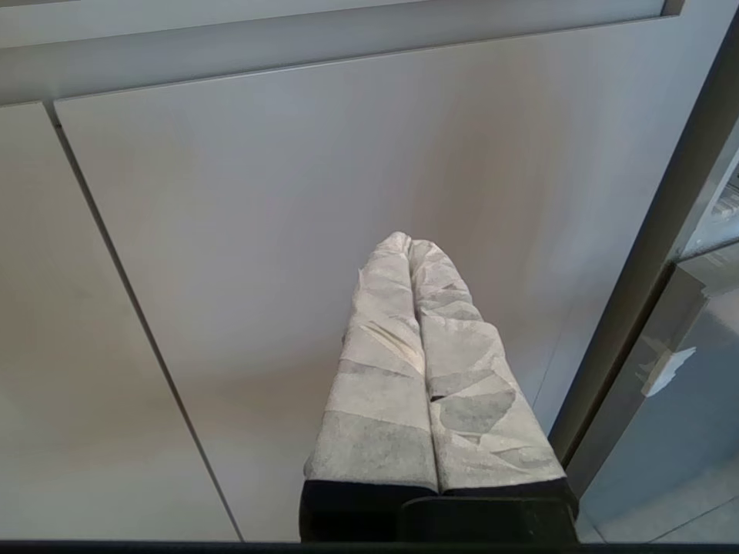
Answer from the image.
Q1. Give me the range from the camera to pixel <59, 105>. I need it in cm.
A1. Close to 25.3 cm.

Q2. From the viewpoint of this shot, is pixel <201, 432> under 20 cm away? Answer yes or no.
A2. no

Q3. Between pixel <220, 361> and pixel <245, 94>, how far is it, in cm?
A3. Straight line: 22.2 cm.

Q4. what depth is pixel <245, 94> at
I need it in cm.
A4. I'd estimate 28.6 cm.

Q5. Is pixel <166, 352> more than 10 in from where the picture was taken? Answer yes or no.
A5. yes

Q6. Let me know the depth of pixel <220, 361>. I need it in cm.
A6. Depth: 41.5 cm.

